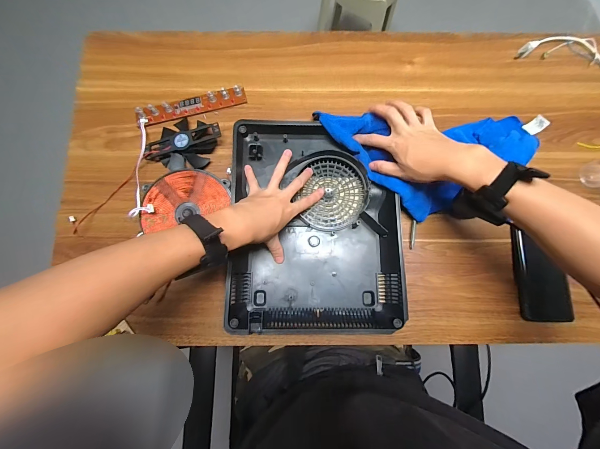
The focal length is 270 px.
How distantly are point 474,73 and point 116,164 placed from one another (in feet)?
2.382

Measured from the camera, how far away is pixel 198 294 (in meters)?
0.472

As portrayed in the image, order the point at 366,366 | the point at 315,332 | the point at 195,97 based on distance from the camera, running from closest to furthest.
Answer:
the point at 315,332 < the point at 195,97 < the point at 366,366

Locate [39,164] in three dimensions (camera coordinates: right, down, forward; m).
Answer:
(-0.812, -0.186, 0.849)

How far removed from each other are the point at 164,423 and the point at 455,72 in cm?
82.3

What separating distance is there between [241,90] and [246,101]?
0.074 feet

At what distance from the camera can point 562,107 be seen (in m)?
0.536

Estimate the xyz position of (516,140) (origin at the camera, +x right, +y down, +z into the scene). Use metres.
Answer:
(0.351, -0.137, 0.443)

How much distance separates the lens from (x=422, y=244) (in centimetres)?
48.1

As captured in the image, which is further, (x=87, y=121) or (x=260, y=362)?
(x=260, y=362)

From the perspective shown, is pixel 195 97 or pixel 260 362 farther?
pixel 260 362

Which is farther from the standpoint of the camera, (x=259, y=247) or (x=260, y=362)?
(x=260, y=362)

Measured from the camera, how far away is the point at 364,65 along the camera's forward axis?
0.537 meters

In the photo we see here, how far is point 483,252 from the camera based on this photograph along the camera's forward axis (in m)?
0.488

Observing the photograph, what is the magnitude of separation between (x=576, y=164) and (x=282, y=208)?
0.545 meters

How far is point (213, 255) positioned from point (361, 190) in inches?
11.15

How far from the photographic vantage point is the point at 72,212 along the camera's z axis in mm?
486

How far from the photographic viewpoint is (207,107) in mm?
510

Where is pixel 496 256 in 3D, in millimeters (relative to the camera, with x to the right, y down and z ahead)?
(349, 57, 485)

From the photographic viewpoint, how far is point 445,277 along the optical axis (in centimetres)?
47.1

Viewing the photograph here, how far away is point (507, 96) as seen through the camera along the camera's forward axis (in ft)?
1.766

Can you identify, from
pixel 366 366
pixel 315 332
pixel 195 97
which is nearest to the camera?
pixel 315 332

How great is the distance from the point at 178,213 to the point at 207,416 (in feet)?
1.310
